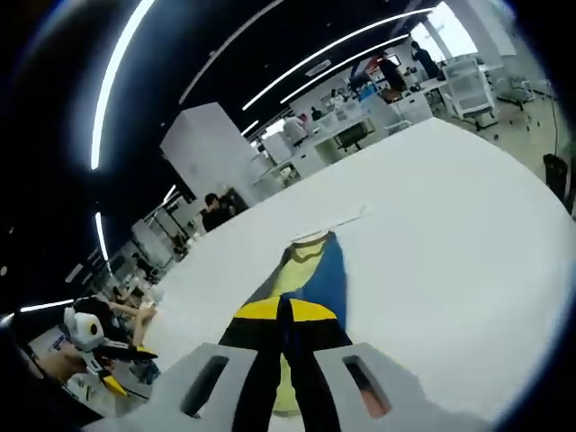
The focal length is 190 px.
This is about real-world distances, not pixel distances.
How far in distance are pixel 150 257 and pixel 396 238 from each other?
21.096ft

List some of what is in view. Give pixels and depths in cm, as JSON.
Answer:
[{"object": "garment", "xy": [310, 270], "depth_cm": 43.1}, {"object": "worktop", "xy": [432, 216], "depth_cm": 30.7}]

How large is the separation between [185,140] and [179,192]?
1177 millimetres

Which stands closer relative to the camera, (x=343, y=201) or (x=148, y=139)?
(x=343, y=201)

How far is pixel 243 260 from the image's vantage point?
73.0 cm

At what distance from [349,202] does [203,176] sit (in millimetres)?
3120

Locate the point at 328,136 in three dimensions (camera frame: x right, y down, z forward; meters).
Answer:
(0.522, -0.967, 2.129)

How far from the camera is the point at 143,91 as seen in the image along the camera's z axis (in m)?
1.682

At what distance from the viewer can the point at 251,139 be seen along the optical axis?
544.3 centimetres

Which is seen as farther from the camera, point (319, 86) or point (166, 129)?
point (319, 86)

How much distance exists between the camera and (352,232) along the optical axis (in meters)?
0.455

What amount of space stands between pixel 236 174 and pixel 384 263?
10.017 feet

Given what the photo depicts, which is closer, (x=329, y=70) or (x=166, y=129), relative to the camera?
(x=166, y=129)

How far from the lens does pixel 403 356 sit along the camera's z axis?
0.158 m

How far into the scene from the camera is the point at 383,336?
205mm

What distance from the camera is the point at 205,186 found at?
324.6 cm

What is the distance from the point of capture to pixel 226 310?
503mm

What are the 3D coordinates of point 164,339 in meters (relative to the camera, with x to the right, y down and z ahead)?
(-0.498, 0.511, 0.545)
